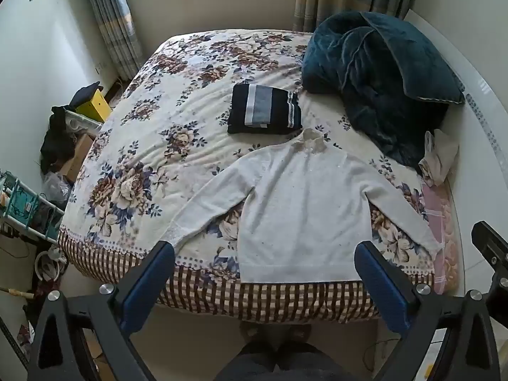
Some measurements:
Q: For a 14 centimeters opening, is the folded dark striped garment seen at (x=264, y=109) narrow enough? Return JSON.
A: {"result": false}
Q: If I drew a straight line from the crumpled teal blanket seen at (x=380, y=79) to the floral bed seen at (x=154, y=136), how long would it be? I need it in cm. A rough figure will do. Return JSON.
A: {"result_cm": 111}
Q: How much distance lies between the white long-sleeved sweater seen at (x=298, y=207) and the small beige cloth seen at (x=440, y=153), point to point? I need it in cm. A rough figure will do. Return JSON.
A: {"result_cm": 76}
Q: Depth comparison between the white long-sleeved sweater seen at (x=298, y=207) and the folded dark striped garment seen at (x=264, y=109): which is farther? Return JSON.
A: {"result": "folded dark striped garment"}
